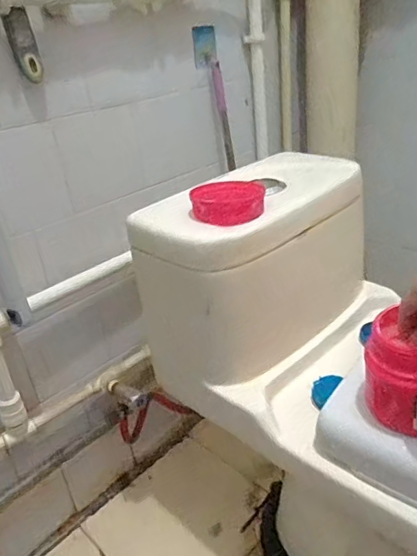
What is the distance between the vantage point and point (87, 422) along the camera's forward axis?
0.900m

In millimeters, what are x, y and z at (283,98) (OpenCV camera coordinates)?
(172, -411, 1063)

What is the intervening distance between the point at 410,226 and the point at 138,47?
2.652ft

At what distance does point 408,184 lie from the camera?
3.840 feet

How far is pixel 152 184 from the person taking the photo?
87.0cm

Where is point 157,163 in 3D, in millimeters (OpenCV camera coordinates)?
(-95, -213, 869)

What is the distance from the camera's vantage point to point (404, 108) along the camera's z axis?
1.100m

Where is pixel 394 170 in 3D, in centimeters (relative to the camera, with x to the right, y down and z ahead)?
(47.5, -27.3, 117.7)

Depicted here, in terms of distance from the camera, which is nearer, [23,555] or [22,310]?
[22,310]

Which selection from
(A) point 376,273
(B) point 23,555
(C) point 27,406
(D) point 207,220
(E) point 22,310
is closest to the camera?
(D) point 207,220

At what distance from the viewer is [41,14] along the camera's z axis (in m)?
0.644

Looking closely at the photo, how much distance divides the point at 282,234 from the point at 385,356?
0.200 meters

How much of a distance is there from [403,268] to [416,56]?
513 millimetres

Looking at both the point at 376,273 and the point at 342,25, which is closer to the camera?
the point at 342,25

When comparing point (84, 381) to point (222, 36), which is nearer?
point (84, 381)

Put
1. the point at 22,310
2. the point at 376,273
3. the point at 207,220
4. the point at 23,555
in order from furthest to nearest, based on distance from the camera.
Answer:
the point at 376,273 → the point at 23,555 → the point at 22,310 → the point at 207,220

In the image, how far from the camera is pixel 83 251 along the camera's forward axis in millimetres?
784

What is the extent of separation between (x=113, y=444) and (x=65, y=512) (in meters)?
0.151

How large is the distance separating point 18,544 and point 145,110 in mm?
822

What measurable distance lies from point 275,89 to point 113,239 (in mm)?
539

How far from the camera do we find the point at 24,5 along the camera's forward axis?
0.617m

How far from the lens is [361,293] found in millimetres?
791

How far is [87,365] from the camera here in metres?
0.846
